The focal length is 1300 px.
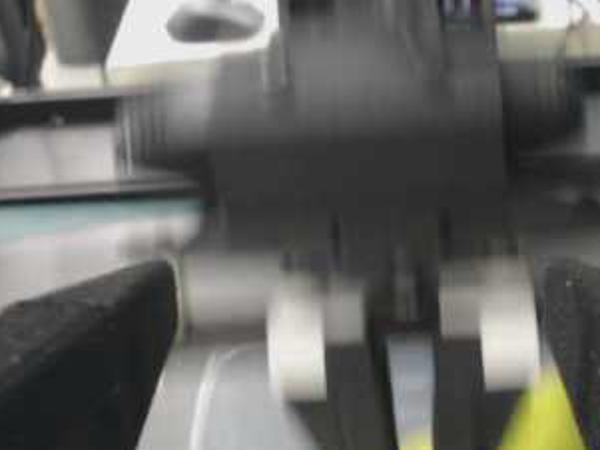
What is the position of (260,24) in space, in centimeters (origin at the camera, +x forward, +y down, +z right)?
(119.3, -18.4, -3.6)

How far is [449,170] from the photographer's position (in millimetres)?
263

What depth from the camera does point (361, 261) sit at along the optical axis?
10.62 inches

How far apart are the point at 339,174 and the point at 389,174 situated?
10 millimetres

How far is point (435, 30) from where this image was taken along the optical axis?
27.8 centimetres

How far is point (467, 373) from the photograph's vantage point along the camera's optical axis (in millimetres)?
253

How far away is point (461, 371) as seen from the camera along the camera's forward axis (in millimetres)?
253

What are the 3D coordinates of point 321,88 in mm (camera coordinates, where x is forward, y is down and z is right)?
(266, -28, 5)

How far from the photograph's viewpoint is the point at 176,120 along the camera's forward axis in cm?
27.4

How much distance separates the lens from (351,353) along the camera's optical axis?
26.3 centimetres

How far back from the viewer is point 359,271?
270 mm

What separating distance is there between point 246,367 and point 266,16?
0.663 metres

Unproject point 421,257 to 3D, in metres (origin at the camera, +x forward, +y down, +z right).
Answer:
(0.268, 0.007, 0.025)

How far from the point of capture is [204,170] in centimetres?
27.1
